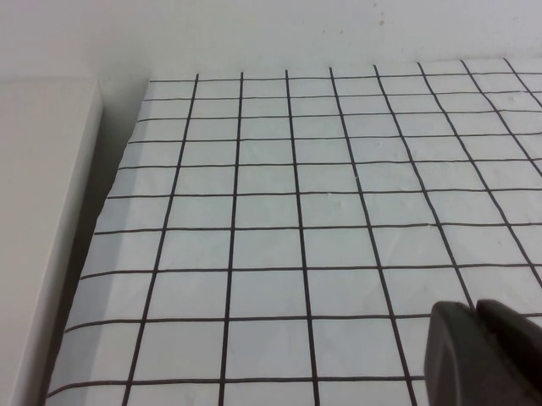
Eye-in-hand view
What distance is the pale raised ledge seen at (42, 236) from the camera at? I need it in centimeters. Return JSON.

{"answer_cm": 36.5}

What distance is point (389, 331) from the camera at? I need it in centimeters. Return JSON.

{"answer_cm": 29.7}

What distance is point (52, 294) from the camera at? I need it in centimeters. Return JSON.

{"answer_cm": 33.9}

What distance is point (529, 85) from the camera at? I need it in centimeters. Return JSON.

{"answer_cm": 52.8}

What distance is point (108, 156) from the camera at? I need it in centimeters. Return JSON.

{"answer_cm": 61.9}

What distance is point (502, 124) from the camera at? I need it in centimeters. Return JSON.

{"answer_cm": 47.1}

